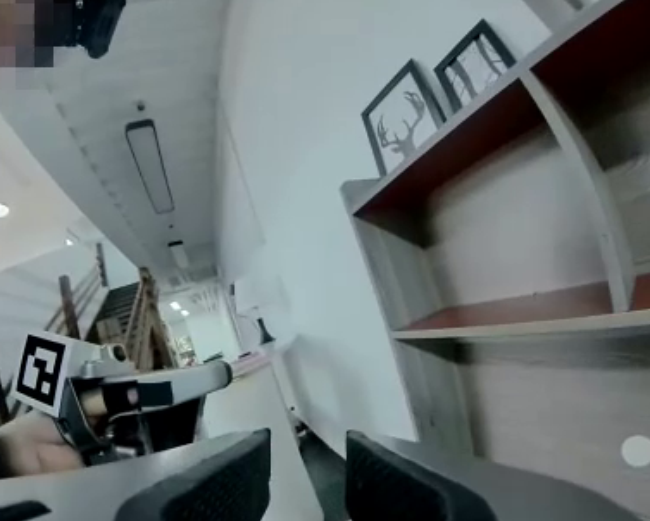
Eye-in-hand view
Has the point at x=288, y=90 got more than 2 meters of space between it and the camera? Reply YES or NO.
NO.

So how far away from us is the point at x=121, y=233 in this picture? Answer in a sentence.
The point at x=121, y=233 lies at roughly 2.648 meters from the camera.

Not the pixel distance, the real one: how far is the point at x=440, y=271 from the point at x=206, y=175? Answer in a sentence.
Measured in 3D, the distance from the point at x=440, y=271 to the point at x=206, y=175 is 2.705 meters.

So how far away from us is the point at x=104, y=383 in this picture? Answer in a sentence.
Relative to the camera, the point at x=104, y=383 sits at a depth of 0.149 meters.

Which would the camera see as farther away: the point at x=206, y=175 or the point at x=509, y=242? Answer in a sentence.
For the point at x=206, y=175 versus the point at x=509, y=242, the deeper object is the point at x=206, y=175.

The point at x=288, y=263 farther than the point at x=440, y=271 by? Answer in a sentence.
The point at x=288, y=263 is farther from the camera than the point at x=440, y=271 by 0.712 meters.

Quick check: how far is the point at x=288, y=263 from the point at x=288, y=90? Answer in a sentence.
distance from the point at x=288, y=263 to the point at x=288, y=90 is roughly 0.680 meters

